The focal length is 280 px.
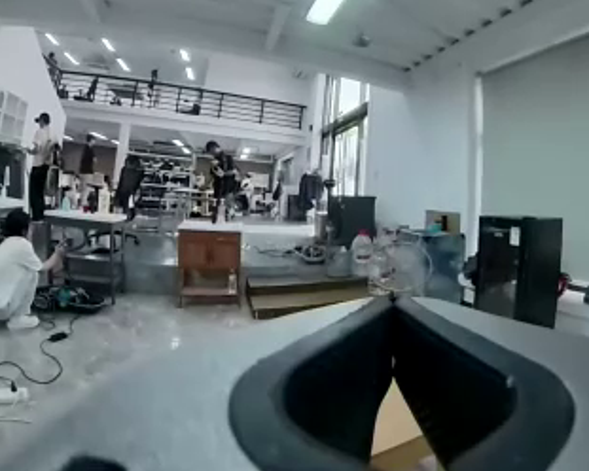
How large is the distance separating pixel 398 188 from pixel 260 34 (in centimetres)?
273.0

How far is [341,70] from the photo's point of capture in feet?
10.266

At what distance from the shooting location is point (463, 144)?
2.547 metres

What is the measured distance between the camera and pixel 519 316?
53.01 inches

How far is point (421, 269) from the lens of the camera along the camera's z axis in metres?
2.572

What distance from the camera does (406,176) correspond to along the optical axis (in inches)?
143.67

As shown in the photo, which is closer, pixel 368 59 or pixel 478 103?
pixel 478 103

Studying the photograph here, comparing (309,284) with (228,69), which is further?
(228,69)

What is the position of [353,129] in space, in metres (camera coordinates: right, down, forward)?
(1.221, -2.313, 5.909)

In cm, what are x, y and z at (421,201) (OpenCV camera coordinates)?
(157.3, -38.6, 334.9)

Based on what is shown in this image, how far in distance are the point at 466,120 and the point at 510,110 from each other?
483mm

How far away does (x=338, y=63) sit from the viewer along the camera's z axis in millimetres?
3095

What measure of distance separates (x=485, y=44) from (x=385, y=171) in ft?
7.973

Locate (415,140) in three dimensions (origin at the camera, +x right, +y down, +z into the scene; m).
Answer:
(1.564, -1.221, 3.373)

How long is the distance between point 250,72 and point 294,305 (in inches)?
251.21

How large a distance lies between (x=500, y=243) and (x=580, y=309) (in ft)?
3.190

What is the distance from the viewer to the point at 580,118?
4.613 ft

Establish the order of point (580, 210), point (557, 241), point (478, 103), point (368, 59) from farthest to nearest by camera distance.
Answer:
point (368, 59)
point (478, 103)
point (580, 210)
point (557, 241)

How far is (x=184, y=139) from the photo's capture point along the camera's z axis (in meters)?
7.291

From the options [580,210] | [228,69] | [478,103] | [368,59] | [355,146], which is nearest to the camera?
[580,210]

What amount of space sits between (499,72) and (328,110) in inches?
212.57

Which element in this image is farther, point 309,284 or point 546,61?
point 309,284

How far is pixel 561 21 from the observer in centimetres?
116.9
